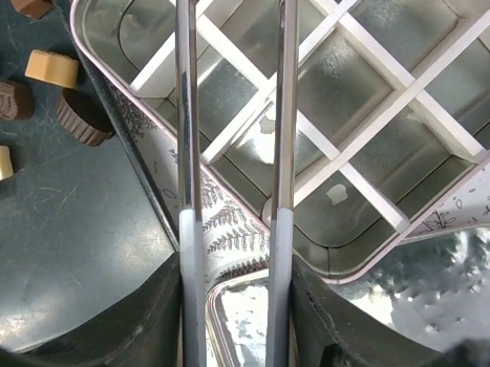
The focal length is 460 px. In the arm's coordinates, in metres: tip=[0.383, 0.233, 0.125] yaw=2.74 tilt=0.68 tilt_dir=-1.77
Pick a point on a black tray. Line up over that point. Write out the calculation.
Black tray: pixel (69, 237)
Where the gripper would land: (260, 217)
Offset right in the image ≈ -0.130 m
Offset up in the image ≈ -0.031 m
Image right, in the arm's axes = (cos(yaw), sin(yaw)) = (cos(2.74), sin(2.74)) = (-0.920, 0.391)
Image up, in the arm's axes = (-sin(yaw), cos(yaw)) = (-0.391, -0.920)
Move = offset right * image right + offset up * image up = -0.130 * (-0.920, 0.391) + (-0.031) * (-0.391, -0.920) = (0.132, -0.022) m
Goal = tip + move = (0.383, 0.233) + (0.132, -0.022) = (0.515, 0.211) m
Distance to move = sqrt(0.132^2 + (-0.022)^2) = 0.134 m
Lined up already (within 0.02 m)? 0.134 >= 0.02, so no
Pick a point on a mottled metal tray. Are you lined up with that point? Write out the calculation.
Mottled metal tray: pixel (449, 289)
Where the gripper would land: (260, 217)
Offset right in the image ≈ 0.102 m
Offset up in the image ≈ -0.051 m
Image right, in the arm's axes = (cos(yaw), sin(yaw)) = (cos(2.74), sin(2.74)) = (-0.920, 0.391)
Image up, in the arm's axes = (-sin(yaw), cos(yaw)) = (-0.391, -0.920)
Move = offset right * image right + offset up * image up = 0.102 * (-0.920, 0.391) + (-0.051) * (-0.391, -0.920) = (-0.074, 0.087) m
Goal = tip + move = (0.383, 0.233) + (-0.074, 0.087) = (0.309, 0.320) m
Distance to move = sqrt((-0.074)^2 + 0.087^2) = 0.114 m
Lined up (within 0.02 m)? 0.114 >= 0.02, so no
